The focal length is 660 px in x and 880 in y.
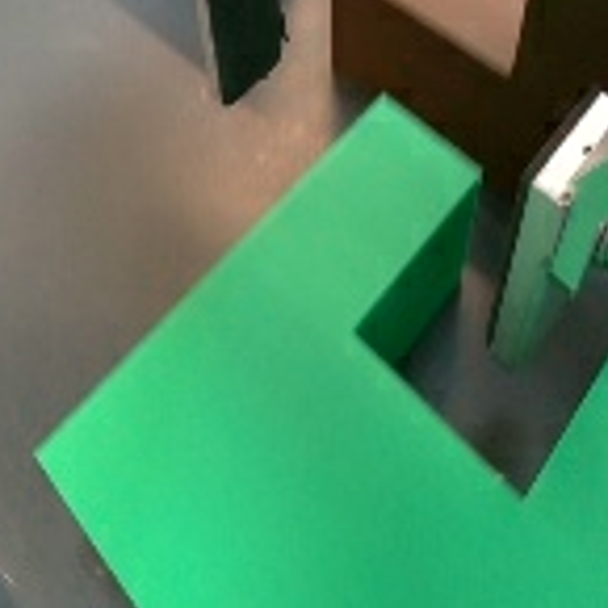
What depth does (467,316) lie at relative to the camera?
0.549 feet

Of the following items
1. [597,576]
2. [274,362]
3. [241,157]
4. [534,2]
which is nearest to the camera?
[597,576]

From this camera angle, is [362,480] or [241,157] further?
[241,157]

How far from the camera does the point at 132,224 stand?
186 millimetres

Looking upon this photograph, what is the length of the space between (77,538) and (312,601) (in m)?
0.064

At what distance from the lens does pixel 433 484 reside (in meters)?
0.115

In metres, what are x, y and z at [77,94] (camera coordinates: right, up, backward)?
(-0.072, 0.050, -0.213)

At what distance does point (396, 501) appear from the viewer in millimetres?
114

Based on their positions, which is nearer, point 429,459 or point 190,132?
point 429,459

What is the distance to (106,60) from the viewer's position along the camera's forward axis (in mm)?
219

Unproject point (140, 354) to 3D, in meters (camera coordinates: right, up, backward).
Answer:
(-0.032, -0.008, -0.130)

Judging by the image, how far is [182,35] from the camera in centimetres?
22.4

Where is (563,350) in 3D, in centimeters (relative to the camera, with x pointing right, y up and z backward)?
(6.5, -0.9, -16.1)

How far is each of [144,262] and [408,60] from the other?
0.280 ft

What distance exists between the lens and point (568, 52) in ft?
0.486

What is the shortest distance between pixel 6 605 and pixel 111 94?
0.122 metres

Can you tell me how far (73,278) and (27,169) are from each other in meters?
0.038

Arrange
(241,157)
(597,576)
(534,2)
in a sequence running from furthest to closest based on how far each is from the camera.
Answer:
(241,157)
(534,2)
(597,576)

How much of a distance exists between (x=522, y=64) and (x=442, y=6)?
0.094ft

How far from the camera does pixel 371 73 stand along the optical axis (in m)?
0.200

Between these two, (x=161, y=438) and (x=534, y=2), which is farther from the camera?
(x=534, y=2)

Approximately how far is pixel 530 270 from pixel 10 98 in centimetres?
16.9

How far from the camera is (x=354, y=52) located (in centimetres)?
20.1
